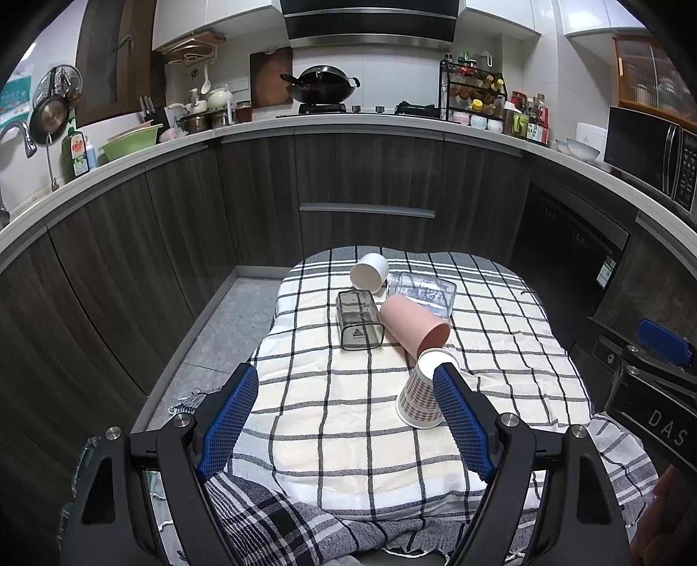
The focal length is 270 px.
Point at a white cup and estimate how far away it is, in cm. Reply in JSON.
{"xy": [369, 271], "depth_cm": 51.4}
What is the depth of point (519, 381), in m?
0.357
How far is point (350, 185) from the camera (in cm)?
105.5
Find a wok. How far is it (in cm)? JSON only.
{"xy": [323, 85], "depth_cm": 92.0}
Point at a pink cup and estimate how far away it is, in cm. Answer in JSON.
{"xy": [412, 325], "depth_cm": 38.8}
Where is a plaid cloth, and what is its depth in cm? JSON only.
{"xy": [340, 418], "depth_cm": 33.0}
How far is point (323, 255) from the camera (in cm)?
66.9
